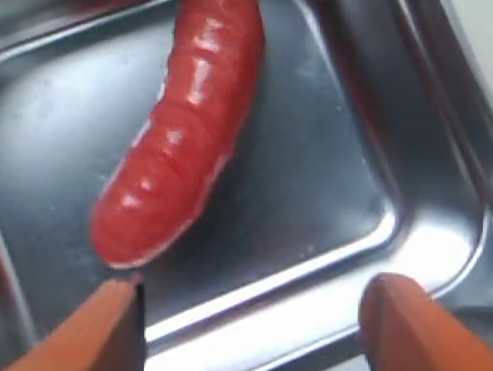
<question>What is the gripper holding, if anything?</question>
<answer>The gripper isn't holding anything.</answer>
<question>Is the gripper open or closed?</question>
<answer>It is open.</answer>
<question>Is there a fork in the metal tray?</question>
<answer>No, there isn't.</answer>
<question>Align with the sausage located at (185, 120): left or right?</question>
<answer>Left.</answer>
